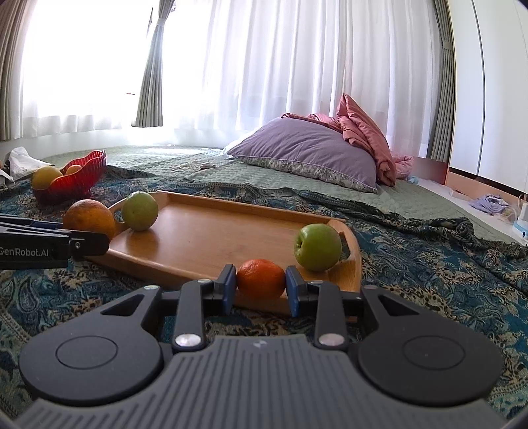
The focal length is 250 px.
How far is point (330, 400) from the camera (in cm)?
3.6
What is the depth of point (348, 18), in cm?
129.6
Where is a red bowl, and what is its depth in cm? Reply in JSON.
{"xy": [72, 186], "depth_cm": 40.4}
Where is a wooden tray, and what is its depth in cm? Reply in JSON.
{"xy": [197, 234], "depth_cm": 35.8}
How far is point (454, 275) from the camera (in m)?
0.296
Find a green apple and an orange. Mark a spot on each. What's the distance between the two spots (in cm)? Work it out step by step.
Green apple: pixel (317, 243), depth ~ 27.1 cm
Orange: pixel (261, 279), depth ~ 12.5 cm
Offset in the image plane ~ 6.4 cm
Depth offset = 27.1 - 12.5 = 14.6 cm
Total distance = sqrt(offset in the image plane**2 + depth offset**2) = sqrt(6.4**2 + 14.6**2) = 15.9 cm
